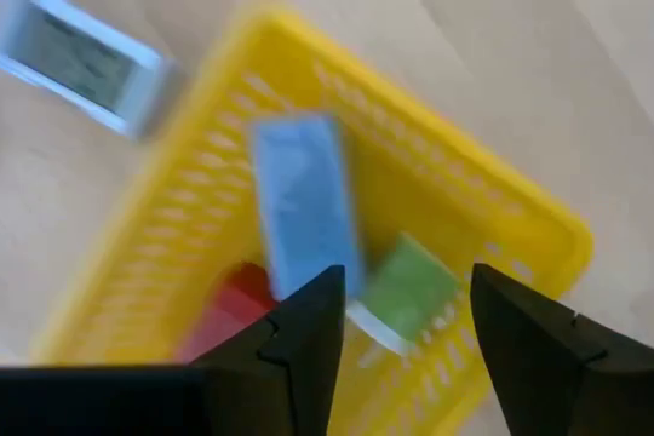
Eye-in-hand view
Q1. Turn this photo upside down. Is the red block @ x=234, y=310 then to the left or right of the gripper?
A1. right

Q2. Which direction, left or right as seen in the image, should the green block @ x=407, y=288 be nudged to get it farther from the red block @ x=234, y=310?
A2. right

Q3. Which way would a fan aimed from the green block @ x=407, y=288 at the light blue block @ x=302, y=200 push the air, right or left as seen by the camera?
A3. left

